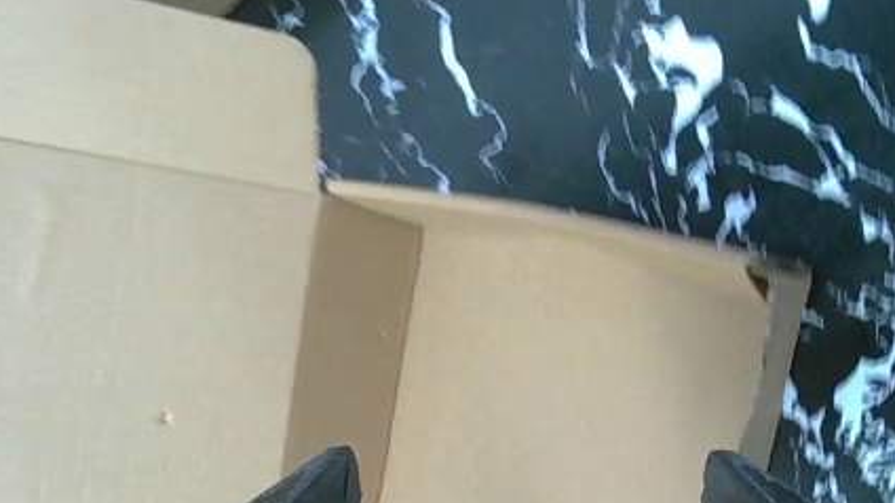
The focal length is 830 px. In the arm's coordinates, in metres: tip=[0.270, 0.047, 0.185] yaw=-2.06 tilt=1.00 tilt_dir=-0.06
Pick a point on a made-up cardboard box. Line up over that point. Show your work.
Made-up cardboard box: at (123, 315)
Going straight down, the gripper lands at: (803, 413)
Error right in the picture ~ -0.226 m
Error up in the picture ~ 0.040 m
Picture right, in the arm's axes = (cos(yaw), sin(yaw)) = (cos(-2.06), sin(-2.06)) = (-0.470, -0.883)
Picture up, in the arm's axes = (-sin(yaw), cos(yaw)) = (0.883, -0.470)
Move = error right * picture right + error up * picture up = -0.226 * (-0.470, -0.883) + 0.040 * (0.883, -0.470) = (0.142, 0.181) m
New position = tip + move = (0.270, 0.047) + (0.142, 0.181) = (0.412, 0.228) m
Distance to move = sqrt(0.142**2 + 0.181**2) = 0.230 m
Lined up before the move (within 0.02 m)? 0.230 >= 0.02, so no
